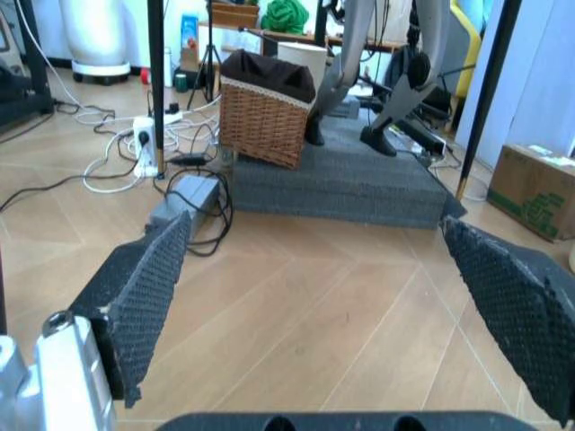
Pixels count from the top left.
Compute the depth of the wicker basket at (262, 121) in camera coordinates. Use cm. 98.6 cm.
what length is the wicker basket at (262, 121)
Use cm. 28.6 cm.
